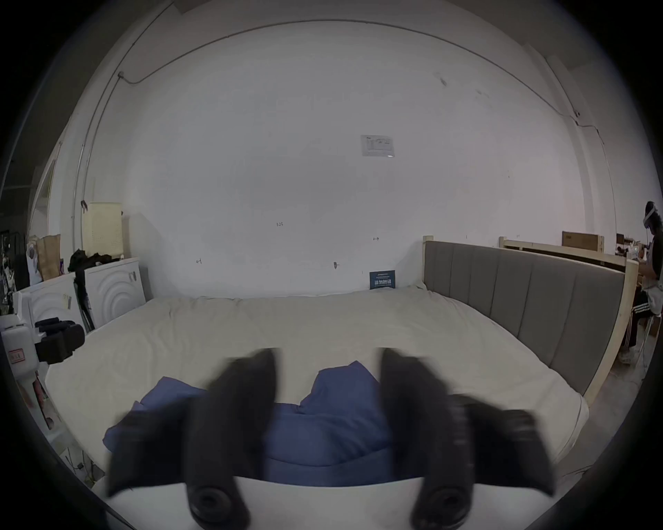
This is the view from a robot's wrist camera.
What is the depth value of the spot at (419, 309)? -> Roughly 0.838 metres.
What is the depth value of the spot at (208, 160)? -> Roughly 1.099 metres.
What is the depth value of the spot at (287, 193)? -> Roughly 1.173 metres.
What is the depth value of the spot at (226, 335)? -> Roughly 0.680 metres.
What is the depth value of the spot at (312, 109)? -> Roughly 1.077 metres.
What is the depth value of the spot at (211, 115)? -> Roughly 1.030 metres.
